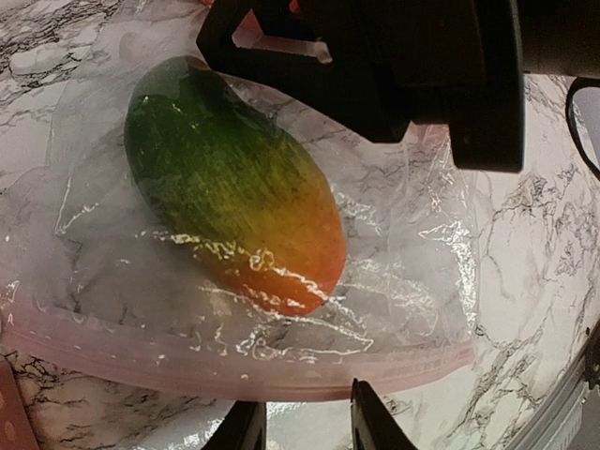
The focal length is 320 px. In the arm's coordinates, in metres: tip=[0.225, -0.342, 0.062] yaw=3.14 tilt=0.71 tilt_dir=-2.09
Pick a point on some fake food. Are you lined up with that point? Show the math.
Fake food: pixel (234, 197)
Spot straight below the gripper: (266, 363)
Offset right in the image ~ -0.022 m
Offset up in the image ~ 0.065 m
Image right, in the arm's axes = (cos(yaw), sin(yaw)) = (cos(3.14), sin(3.14)) = (-1.000, 0.002)
Image up, in the arm's axes = (-sin(yaw), cos(yaw)) = (-0.002, -1.000)
Move = offset right * image right + offset up * image up = -0.022 * (-1.000, 0.002) + 0.065 * (-0.002, -1.000) = (0.022, -0.065) m
Target = tip + move = (0.225, -0.342) + (0.022, -0.065) = (0.247, -0.407) m
Distance to move = sqrt(0.022**2 + (-0.065)**2) = 0.069 m
Lined up (within 0.02 m)? 0.069 >= 0.02, so no
